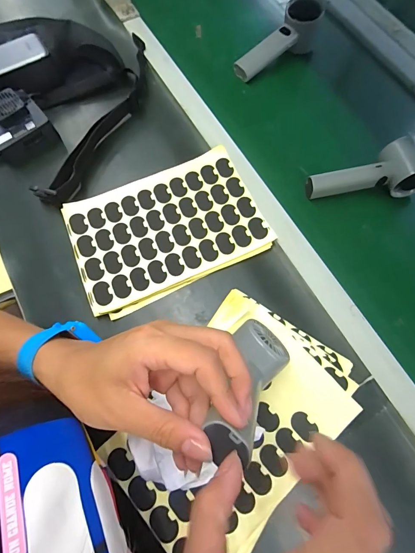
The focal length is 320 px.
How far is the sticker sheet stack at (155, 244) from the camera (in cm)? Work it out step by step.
Edges: (78, 270), (254, 201)
True size ≈ 23.5 cm
Size in pixels = sqrt((254 - 78)^2 + (270 - 201)^2) = 189 px
Depth = focal length * true size / size in pixels = 320 * 23.5 / 189 = 39.8 cm
